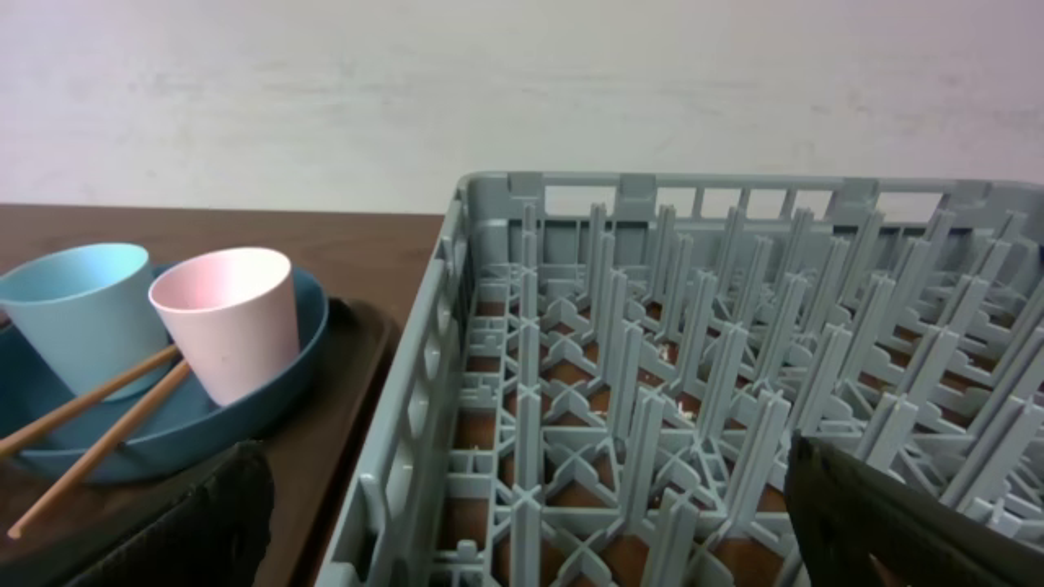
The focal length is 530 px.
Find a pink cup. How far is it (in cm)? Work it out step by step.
Position in the image: (230, 356)
Opposite edges: (179, 349), (291, 282)
Apparent span = sqrt((291 - 179)^2 + (349 - 282)^2) = 131 px
True span: about 7.1 cm
Distance = focal length * true span / apparent span = 530 * 7.1 / 131 = 28.7 cm
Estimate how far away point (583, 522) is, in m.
0.260
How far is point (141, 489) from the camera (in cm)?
28.2
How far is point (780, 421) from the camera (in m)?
0.229
